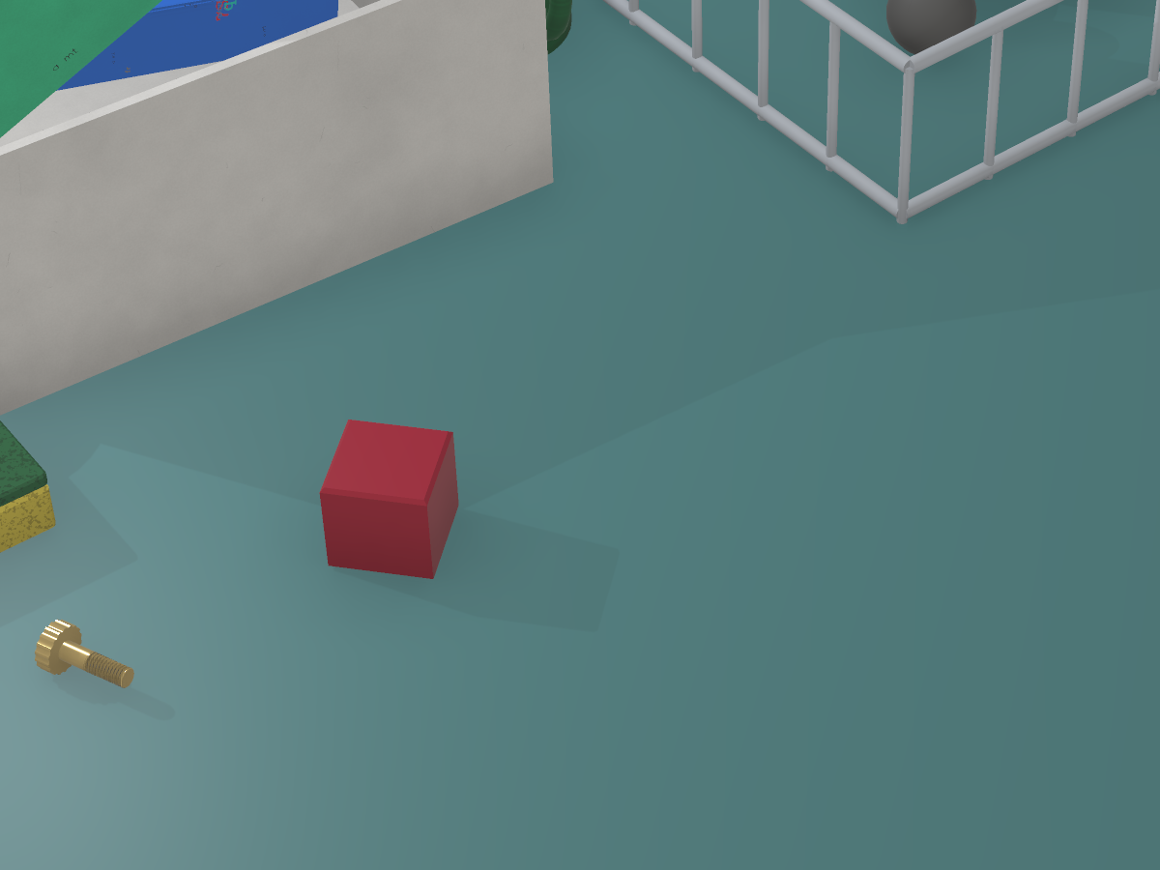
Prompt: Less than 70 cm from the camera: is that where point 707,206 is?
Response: No.

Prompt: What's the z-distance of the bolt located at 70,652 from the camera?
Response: 113 cm.

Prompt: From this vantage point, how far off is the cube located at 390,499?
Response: 115 cm.

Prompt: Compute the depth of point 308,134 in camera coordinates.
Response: 126 cm.

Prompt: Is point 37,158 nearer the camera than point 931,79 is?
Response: Yes.

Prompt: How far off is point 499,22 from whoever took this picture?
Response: 128 cm.

